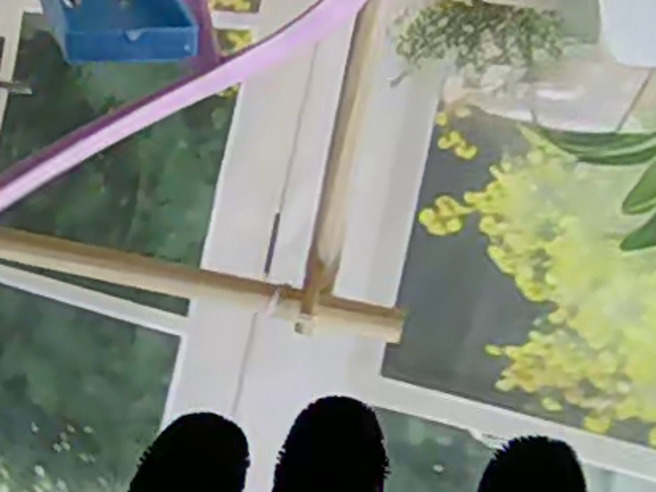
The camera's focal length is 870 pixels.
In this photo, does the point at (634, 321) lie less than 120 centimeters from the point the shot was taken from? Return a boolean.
true
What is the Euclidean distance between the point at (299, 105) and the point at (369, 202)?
Best guess: 8.6 centimeters.
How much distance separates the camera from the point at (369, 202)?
59.3 centimeters, roughly.
